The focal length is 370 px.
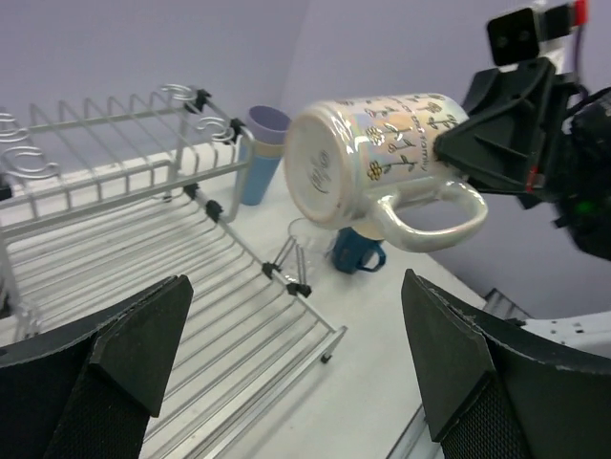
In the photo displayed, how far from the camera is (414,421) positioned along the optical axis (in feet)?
1.800

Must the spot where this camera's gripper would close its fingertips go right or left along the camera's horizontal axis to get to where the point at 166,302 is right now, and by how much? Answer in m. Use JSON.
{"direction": "left", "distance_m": 0.040}

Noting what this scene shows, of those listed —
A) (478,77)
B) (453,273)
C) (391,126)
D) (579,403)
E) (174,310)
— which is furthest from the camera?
(453,273)

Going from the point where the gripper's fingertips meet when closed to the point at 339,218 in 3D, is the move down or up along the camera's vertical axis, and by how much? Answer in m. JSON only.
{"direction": "up", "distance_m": 0.033}

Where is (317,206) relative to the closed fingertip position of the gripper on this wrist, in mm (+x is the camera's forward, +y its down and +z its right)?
(108, -43, 12)

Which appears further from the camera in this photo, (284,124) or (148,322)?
(284,124)

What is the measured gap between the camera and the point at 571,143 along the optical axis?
323 millimetres

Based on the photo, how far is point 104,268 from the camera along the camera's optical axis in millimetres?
566

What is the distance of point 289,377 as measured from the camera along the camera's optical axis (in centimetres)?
53.5

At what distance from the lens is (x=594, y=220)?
33.9 cm

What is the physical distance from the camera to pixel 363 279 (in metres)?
0.729

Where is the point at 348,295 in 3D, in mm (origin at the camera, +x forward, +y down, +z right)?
(688, 115, 69)

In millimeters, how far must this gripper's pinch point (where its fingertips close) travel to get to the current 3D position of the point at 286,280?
425

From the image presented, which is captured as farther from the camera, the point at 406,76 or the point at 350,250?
the point at 406,76

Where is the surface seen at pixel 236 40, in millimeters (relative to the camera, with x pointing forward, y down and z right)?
(807, -418, -164)

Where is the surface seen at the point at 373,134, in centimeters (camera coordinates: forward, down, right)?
(23.2, -6.1, 3.9)

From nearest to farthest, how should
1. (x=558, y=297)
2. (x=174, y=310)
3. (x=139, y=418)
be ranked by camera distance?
1. (x=139, y=418)
2. (x=174, y=310)
3. (x=558, y=297)

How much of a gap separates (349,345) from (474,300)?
0.344 metres

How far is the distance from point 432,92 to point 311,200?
2.084ft

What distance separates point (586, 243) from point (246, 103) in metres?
0.825

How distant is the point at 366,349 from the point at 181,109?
0.470 metres

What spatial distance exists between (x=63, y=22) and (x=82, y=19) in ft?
0.091

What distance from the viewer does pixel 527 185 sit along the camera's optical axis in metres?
0.274

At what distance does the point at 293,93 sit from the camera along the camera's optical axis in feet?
3.339

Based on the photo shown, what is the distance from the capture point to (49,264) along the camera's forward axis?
540mm

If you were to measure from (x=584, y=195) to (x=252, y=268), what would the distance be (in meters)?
0.489

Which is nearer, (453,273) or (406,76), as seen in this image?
(406,76)
